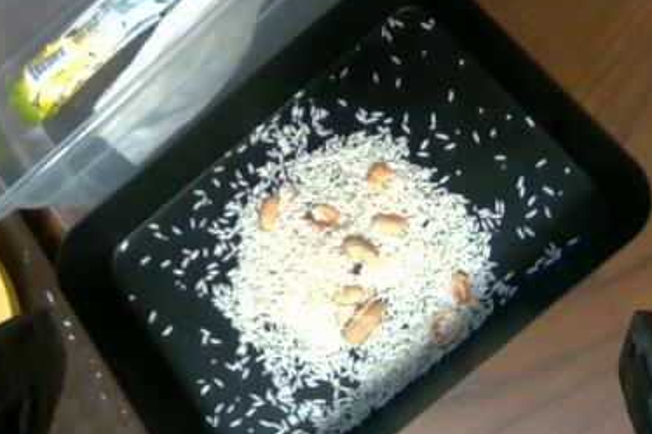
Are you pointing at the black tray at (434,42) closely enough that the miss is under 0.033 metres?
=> No.
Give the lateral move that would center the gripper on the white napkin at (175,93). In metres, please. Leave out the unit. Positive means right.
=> -0.09
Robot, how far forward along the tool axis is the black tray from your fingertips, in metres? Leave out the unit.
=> 0.26
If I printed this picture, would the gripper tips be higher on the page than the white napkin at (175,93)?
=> No.
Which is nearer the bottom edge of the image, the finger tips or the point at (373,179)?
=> The finger tips.
